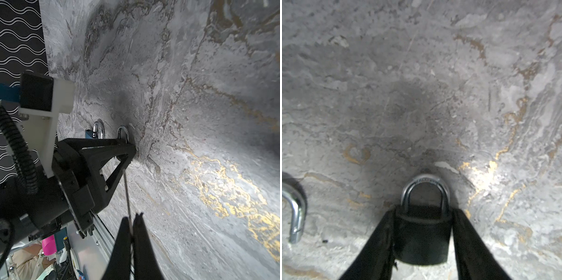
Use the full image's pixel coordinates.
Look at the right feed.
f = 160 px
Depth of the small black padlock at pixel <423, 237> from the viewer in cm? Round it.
The picture puts the small black padlock at pixel <423, 237> at a depth of 8 cm.
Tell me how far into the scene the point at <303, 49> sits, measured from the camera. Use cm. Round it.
The distance between the lens and the point at <303, 49> is 8 cm.
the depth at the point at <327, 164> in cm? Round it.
From the viewpoint of this photo, the point at <327, 164> is 9 cm away.
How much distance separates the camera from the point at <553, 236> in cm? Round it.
Measured from the camera, the point at <553, 236> is 10 cm away.
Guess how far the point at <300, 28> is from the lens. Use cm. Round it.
The estimated depth of the point at <300, 28> from the camera is 7 cm.
